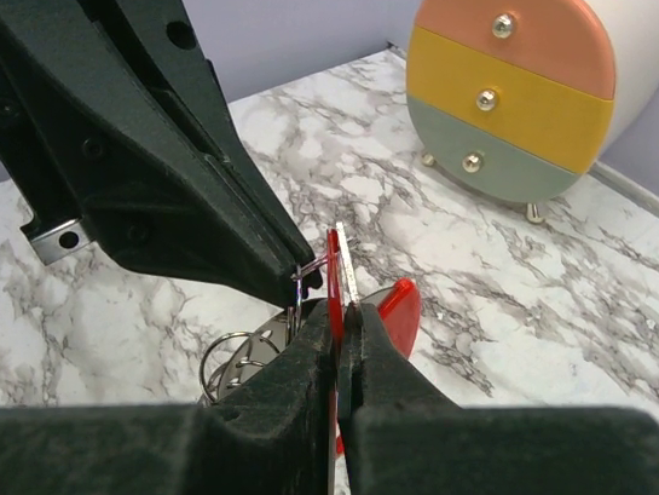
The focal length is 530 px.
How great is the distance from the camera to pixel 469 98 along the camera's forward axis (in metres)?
0.532

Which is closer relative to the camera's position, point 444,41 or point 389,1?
point 444,41

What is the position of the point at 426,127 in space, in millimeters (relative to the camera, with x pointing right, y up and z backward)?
(112, 138, -598)

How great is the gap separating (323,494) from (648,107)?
64.7 cm

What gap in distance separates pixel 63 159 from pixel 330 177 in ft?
1.639

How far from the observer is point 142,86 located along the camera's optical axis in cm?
14.0

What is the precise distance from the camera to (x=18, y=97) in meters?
0.149

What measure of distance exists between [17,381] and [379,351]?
18.38 inches

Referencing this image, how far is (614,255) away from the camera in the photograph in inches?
21.42

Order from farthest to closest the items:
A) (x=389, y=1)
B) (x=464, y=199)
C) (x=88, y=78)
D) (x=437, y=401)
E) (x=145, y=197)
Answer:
(x=389, y=1), (x=464, y=199), (x=145, y=197), (x=88, y=78), (x=437, y=401)

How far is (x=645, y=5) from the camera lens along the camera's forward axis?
1.523 ft

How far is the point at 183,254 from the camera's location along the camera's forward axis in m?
0.166

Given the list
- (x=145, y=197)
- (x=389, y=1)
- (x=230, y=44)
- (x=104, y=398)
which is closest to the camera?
(x=145, y=197)

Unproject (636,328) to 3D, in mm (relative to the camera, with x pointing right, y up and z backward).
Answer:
(295, -78, -480)

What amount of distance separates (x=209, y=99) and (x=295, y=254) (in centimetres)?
5.0

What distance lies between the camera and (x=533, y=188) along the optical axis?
536mm

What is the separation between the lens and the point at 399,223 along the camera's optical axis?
58.7 cm

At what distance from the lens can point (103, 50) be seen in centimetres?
13.8

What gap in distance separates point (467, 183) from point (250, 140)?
290 mm

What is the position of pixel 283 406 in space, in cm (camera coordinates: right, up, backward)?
(-0.7, -2.3, -7.8)

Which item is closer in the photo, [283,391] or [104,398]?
[283,391]

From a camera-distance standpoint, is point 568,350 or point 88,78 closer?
point 88,78

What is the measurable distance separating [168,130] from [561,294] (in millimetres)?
470
